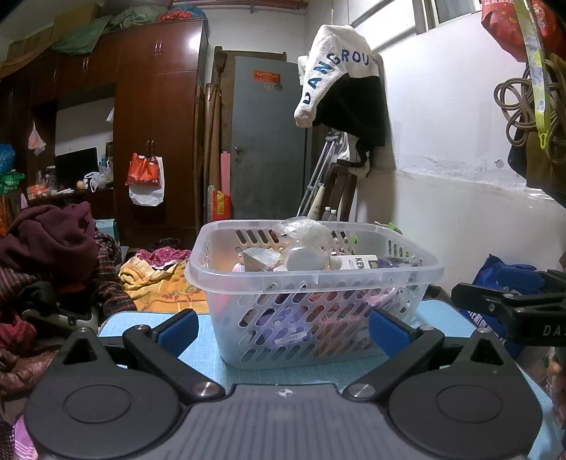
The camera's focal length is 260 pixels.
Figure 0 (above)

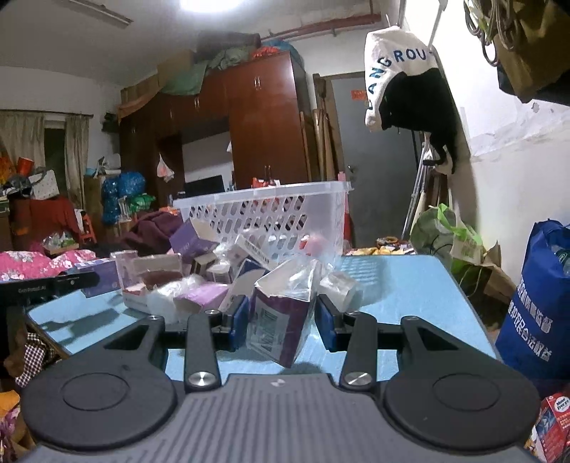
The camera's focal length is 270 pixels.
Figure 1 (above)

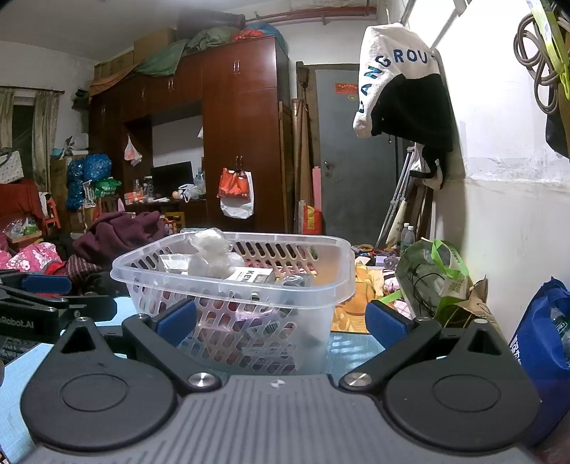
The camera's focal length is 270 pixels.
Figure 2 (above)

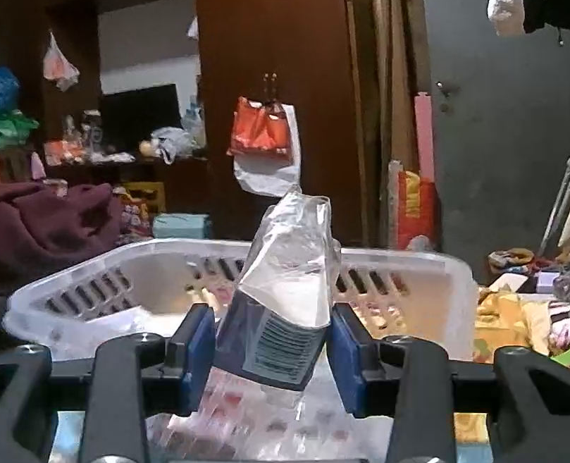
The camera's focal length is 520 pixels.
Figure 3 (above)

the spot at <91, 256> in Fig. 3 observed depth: 1.02 m
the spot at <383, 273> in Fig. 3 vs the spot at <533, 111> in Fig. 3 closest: the spot at <383, 273> in Fig. 3
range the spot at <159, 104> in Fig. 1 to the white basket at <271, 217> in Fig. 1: 3.44 m
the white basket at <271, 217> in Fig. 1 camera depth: 0.36 m
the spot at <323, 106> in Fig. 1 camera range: 2.77 m
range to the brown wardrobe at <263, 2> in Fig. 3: 2.36 m
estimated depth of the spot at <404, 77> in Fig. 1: 1.04 m
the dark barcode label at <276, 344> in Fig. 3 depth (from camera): 0.13 m
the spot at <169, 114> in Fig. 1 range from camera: 2.87 m
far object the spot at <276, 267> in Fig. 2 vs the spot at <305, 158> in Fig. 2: the spot at <305, 158> in Fig. 2
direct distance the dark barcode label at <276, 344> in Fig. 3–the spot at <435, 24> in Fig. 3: 2.61 m
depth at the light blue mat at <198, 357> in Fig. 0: 0.28 m
